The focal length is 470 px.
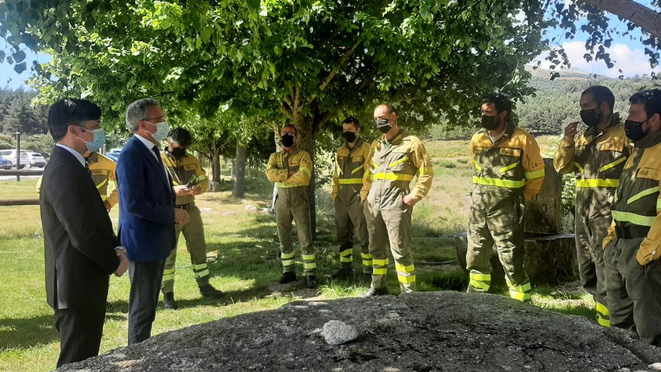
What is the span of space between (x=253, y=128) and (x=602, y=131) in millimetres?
11246

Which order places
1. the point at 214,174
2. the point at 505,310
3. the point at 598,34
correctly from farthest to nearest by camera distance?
the point at 214,174 > the point at 598,34 > the point at 505,310

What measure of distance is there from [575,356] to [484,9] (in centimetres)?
340

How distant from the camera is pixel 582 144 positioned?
4.69m

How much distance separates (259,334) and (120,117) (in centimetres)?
610

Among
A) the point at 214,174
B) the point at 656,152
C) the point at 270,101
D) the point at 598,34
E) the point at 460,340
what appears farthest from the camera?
the point at 214,174

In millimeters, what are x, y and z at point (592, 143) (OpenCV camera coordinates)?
(2555, -419, 4582)

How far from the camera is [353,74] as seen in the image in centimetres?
967

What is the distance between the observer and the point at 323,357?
207 centimetres

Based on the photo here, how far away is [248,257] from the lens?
9086mm

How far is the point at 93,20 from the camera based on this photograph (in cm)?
339

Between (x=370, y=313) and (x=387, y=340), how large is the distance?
1.32 feet

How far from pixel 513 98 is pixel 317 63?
4.69 m

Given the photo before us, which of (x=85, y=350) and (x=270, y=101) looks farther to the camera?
(x=270, y=101)

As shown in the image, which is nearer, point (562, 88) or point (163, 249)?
point (163, 249)

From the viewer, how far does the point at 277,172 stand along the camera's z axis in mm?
6805

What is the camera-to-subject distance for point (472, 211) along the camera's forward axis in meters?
4.96

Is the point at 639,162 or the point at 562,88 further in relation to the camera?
the point at 562,88

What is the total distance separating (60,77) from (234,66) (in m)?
2.99

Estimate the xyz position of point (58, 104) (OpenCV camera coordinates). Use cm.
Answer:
(-176, -53, 304)

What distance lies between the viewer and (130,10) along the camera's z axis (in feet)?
17.0

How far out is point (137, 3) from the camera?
6.82 m

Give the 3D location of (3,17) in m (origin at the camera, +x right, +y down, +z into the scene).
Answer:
(-2.01, -1.04, 2.89)
